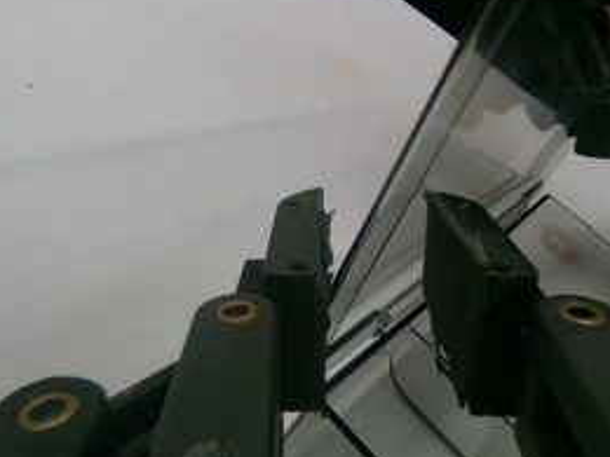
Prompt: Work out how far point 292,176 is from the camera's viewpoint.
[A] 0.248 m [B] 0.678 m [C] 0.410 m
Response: A

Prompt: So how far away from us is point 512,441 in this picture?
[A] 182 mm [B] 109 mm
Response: A

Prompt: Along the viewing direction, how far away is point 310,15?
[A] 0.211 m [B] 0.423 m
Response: B

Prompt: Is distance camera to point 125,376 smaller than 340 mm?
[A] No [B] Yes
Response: B

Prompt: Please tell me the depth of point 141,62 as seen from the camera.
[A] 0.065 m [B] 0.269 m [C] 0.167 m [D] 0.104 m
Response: B

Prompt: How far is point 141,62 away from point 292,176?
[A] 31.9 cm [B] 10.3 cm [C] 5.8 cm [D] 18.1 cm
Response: B

